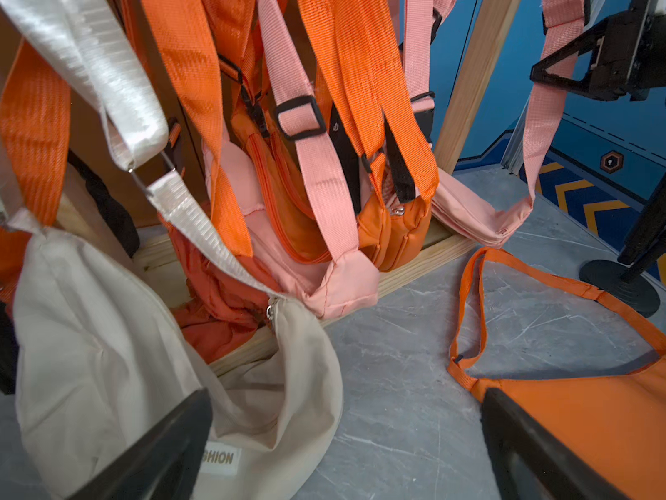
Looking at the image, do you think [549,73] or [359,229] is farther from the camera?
[549,73]

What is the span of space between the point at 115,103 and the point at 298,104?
114 millimetres

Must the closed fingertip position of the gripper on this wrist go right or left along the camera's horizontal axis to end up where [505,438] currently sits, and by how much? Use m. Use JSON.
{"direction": "right", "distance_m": 0.047}

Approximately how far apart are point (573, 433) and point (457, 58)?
0.64 metres

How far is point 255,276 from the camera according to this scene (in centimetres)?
28.2

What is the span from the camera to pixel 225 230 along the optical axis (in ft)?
0.85

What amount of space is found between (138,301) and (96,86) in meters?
0.16

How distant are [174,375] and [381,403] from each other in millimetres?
239

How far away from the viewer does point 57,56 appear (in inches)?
6.54

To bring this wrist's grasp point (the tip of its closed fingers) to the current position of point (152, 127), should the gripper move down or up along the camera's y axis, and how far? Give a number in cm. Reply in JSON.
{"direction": "up", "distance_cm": 12.4}

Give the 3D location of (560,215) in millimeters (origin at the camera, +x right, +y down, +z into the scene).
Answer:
(535, -76, 625)

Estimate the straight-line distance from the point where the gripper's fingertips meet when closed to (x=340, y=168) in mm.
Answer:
186

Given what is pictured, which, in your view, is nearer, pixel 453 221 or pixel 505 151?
pixel 453 221

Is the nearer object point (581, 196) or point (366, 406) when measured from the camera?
point (366, 406)

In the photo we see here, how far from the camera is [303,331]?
258 millimetres

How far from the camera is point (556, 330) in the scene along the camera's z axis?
42.7 cm

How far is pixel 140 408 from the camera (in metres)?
0.24

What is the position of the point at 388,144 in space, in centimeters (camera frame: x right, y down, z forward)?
(4.9, -8.7, 24.3)

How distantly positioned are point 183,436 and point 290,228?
0.31 metres

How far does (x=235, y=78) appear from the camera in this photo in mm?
302

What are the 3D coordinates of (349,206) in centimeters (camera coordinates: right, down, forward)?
(1.6, -3.9, 26.3)

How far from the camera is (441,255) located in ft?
1.57

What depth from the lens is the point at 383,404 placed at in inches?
14.03

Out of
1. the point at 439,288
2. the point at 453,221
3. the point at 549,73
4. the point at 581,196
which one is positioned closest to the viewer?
the point at 549,73

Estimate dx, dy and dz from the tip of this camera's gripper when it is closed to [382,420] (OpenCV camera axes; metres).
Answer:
(0.056, 0.148, 0.249)

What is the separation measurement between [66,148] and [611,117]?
35.75 inches

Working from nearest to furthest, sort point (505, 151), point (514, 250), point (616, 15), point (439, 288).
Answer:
point (616, 15) < point (439, 288) < point (514, 250) < point (505, 151)
